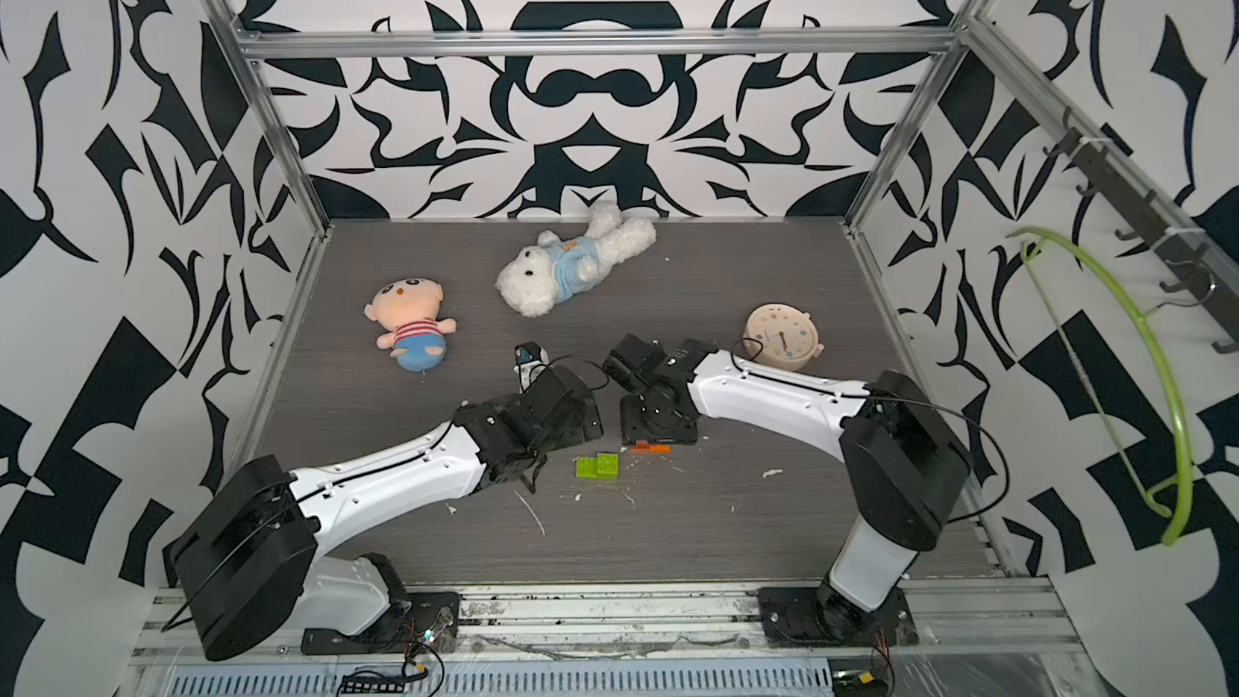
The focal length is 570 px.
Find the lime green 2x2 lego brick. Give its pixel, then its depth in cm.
(606, 463), 86.8 cm
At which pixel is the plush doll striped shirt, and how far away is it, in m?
(412, 306), 0.990 m
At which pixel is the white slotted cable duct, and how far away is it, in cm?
(304, 682), 71.2 cm
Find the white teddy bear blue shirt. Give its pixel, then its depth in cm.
(541, 274), 102.4 cm
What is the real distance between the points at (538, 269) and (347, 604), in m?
0.596
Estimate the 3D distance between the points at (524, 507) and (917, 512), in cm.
54.8
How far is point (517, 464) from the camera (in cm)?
59.9
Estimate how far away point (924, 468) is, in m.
0.493
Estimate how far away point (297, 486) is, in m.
0.453
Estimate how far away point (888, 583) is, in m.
0.592
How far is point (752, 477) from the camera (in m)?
0.880
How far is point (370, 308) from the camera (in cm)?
99.8
